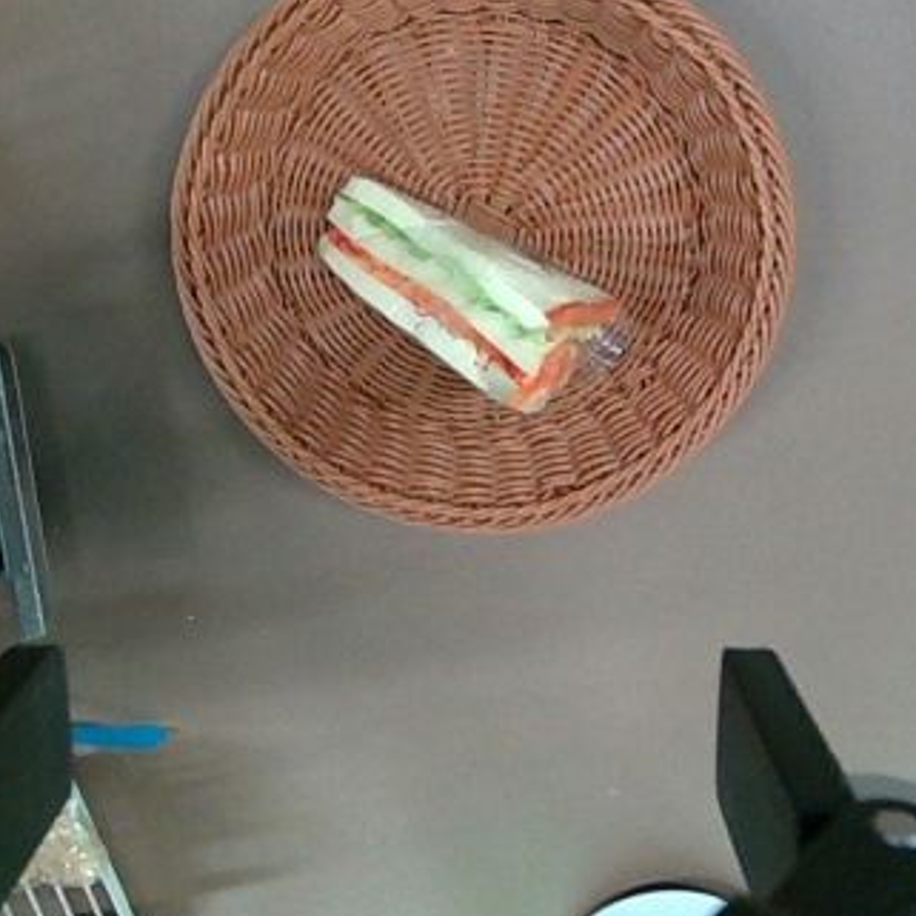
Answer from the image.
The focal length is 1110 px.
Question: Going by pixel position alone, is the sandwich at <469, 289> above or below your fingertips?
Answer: The sandwich at <469, 289> appears above the fingertips in the picture.

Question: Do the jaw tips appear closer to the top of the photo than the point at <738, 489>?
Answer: No.

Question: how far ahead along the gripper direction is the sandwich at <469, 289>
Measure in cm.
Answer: Looks like 32.7 cm.

